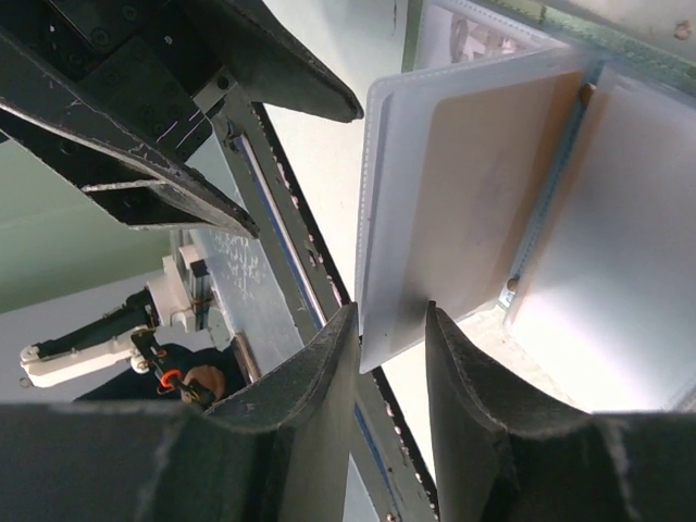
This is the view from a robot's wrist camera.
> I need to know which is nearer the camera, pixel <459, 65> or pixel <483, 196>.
pixel <459, 65>
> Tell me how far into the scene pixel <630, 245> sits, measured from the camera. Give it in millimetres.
110 mm
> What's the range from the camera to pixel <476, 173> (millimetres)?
119 mm
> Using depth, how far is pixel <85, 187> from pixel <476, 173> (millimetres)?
153 mm
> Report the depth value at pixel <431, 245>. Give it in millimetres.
129 mm
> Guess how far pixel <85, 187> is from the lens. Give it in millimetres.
191 mm
